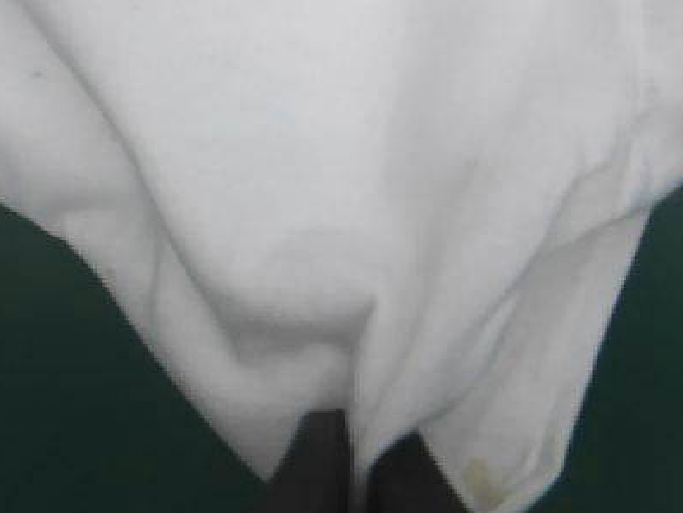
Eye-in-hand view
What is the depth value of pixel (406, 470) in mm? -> roughly 100 mm
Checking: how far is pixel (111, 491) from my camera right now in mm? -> roughly 193 mm
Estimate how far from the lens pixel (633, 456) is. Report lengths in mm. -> roughly 161 mm
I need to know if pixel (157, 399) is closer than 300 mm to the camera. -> yes
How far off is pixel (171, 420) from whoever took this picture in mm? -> roughly 186 mm
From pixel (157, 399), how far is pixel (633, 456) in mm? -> roughly 99 mm
